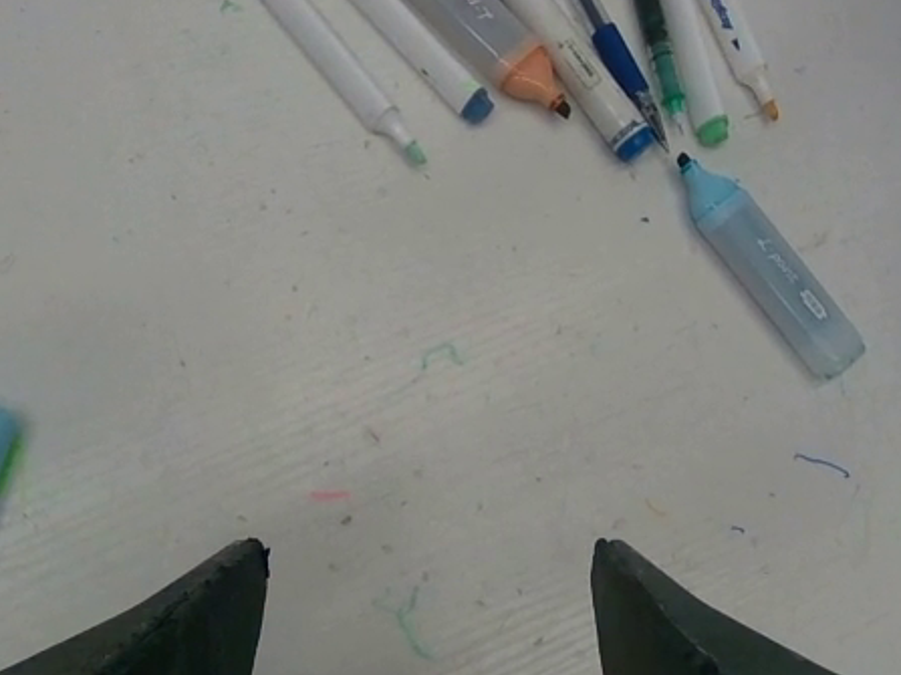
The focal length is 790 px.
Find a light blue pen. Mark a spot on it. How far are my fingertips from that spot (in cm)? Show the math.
Where the fingertips would meet: at (433, 553), depth ≈ 14.8 cm
Light blue pen: at (726, 214), depth ≈ 29.2 cm
Ahead = object depth − fingertip depth = 29.2 − 14.8 = 14.4 cm
Right of the fingertips ≈ 10.1 cm
Down from the fingertips ≈ -10.2 cm
Distance = √(ahead² + right² + down²) = √(14.4² + 10.1² + (-10.2)²) = 20.3 cm
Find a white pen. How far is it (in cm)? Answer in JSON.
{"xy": [323, 45], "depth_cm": 27.5}
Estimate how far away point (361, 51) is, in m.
0.285
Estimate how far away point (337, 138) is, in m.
0.278
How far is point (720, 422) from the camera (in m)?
0.291
